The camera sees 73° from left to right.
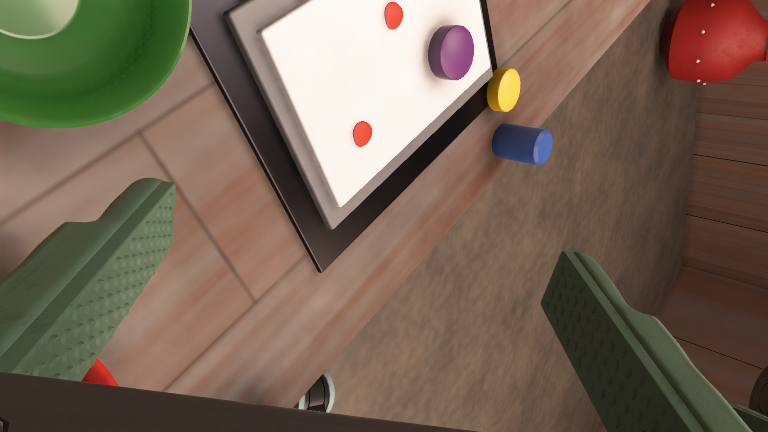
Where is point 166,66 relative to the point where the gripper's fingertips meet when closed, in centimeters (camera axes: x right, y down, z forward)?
(-9.1, -7.4, 7.6)

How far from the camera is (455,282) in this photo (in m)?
2.090

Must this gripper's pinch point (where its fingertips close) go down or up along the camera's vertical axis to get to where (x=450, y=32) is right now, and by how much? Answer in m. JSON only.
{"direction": "up", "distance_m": 0.142}

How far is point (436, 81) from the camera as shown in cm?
40.7

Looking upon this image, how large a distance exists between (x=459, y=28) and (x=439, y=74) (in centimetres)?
3.5

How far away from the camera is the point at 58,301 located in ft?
0.296

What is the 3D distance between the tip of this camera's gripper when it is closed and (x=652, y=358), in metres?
0.076

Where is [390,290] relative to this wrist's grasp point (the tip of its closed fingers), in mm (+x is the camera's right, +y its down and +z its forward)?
(10, 57, 311)

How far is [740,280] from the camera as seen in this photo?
197.33 inches

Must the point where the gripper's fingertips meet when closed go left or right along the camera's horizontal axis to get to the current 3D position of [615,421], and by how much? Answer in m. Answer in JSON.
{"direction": "right", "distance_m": 0.055}

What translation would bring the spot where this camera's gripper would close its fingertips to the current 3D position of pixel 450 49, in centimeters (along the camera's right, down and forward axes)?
(5.2, -13.0, 22.8)

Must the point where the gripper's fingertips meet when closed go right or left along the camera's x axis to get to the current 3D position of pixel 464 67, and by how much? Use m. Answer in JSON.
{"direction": "right", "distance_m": 0.065}

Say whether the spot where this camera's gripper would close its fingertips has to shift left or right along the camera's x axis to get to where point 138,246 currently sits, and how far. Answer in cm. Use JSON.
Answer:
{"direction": "left", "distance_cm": 5.2}

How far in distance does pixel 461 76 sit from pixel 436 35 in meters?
0.037

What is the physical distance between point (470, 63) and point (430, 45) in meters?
0.037

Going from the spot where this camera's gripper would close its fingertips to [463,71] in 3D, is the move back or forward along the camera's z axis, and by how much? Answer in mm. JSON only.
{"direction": "forward", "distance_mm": 245}

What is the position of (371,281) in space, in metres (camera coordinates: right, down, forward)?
(-0.011, 0.055, 0.441)

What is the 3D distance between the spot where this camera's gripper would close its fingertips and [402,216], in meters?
0.298

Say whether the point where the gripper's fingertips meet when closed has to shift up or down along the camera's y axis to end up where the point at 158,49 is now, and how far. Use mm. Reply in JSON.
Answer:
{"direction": "up", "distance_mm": 83}

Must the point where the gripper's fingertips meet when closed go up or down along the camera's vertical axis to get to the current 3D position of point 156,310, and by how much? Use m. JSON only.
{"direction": "down", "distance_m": 0.045}
